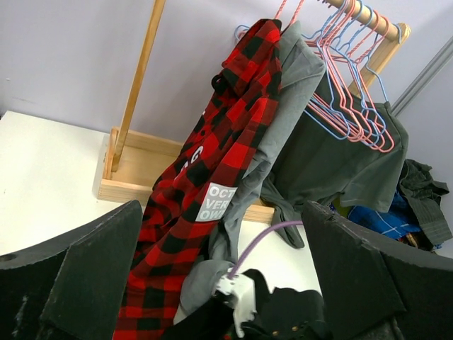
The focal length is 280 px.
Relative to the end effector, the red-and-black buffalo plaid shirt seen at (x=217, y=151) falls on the left.
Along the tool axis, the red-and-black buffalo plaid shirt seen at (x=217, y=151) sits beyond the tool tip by 238 mm.
